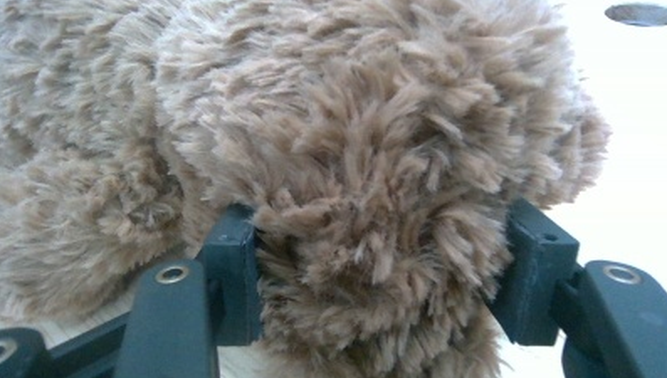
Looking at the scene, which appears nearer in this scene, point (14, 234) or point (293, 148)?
point (293, 148)

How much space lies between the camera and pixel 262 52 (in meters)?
0.08

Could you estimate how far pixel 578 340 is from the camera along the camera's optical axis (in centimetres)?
6.7

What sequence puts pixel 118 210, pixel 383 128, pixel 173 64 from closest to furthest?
pixel 383 128, pixel 173 64, pixel 118 210

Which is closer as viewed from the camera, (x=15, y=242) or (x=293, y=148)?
(x=293, y=148)

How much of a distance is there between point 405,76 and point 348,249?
3.7cm

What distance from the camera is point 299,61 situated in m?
0.08

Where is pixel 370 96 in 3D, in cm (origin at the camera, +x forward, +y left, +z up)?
(7.4, -0.8, 1.9)

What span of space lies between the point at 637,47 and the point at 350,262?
0.965ft

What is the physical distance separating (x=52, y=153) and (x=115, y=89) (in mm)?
37

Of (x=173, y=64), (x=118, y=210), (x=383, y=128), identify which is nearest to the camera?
(x=383, y=128)

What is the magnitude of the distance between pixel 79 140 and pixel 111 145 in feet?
0.05

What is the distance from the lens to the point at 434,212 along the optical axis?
0.07 meters

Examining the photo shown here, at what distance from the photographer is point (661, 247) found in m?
0.14

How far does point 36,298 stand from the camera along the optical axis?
13.0 cm

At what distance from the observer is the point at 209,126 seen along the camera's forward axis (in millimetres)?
84

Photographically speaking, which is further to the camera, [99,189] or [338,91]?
[99,189]

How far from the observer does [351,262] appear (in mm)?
74

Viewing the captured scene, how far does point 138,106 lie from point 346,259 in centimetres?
8.1

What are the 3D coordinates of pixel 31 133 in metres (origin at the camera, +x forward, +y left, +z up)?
(0.132, 0.109, 0.020)

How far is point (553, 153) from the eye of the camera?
0.08 meters

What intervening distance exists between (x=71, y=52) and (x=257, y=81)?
89mm

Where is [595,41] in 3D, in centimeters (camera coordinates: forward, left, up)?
(26.2, -19.3, 10.9)
